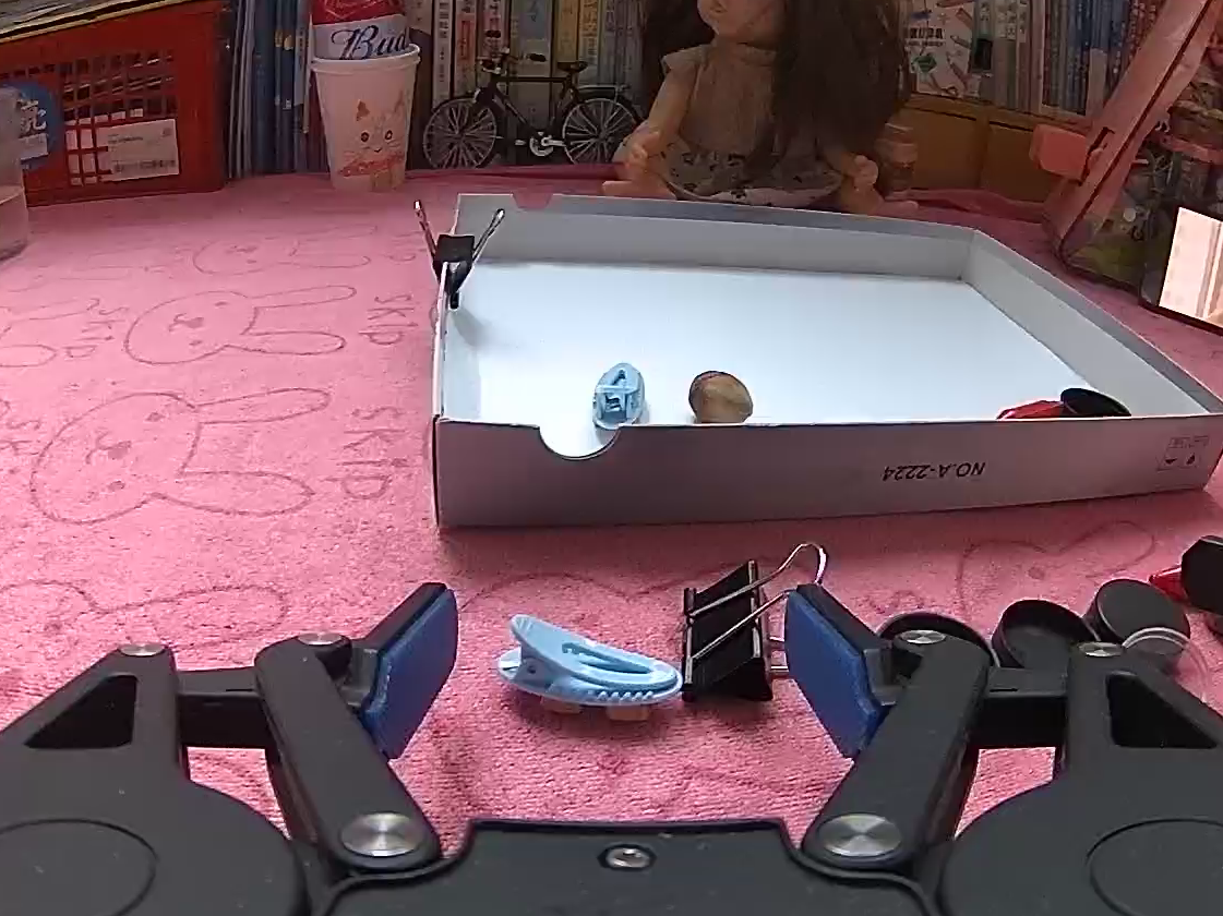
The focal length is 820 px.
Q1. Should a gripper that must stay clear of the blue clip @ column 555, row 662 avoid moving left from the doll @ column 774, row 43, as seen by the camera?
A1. yes

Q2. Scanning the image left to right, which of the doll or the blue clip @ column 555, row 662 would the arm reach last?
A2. the doll

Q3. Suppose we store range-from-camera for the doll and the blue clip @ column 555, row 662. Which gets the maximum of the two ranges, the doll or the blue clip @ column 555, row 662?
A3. the doll

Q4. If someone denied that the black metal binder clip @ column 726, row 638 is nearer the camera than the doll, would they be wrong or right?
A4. wrong

